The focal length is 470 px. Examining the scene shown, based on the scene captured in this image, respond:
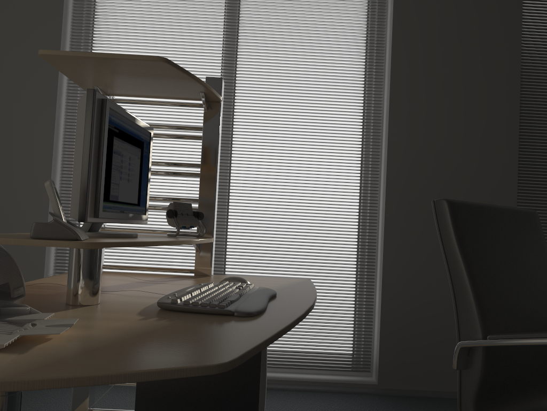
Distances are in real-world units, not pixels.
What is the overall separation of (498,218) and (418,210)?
1.51 meters

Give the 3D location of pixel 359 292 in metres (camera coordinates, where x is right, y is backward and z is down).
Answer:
(0.54, -2.98, 0.55)

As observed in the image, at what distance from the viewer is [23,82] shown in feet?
9.33

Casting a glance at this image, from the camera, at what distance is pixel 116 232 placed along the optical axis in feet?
5.29

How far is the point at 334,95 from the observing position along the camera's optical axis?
296cm

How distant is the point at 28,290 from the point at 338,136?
203cm

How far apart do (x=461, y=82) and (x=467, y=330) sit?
6.99 ft

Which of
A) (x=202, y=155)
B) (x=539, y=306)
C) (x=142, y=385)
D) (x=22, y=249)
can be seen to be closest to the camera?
(x=539, y=306)

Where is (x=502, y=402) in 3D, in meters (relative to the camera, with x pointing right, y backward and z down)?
(0.59, -1.21, 0.50)

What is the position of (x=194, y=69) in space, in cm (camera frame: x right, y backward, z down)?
(-51, -305, -87)

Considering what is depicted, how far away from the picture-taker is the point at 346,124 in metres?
2.93

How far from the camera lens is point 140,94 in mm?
1932

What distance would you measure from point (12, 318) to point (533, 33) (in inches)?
128

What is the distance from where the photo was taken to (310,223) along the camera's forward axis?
2.90 meters

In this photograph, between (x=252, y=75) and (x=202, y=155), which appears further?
(x=252, y=75)

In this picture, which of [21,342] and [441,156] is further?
[441,156]

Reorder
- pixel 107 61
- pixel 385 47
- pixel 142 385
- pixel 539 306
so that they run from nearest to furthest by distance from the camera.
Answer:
pixel 539 306
pixel 107 61
pixel 142 385
pixel 385 47

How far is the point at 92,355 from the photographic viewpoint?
0.75 m

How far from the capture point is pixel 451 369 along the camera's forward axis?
2812 millimetres

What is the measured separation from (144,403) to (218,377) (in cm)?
28

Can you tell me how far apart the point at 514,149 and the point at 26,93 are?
296 centimetres

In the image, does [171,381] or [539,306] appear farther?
[171,381]

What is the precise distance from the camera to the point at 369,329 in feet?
9.70
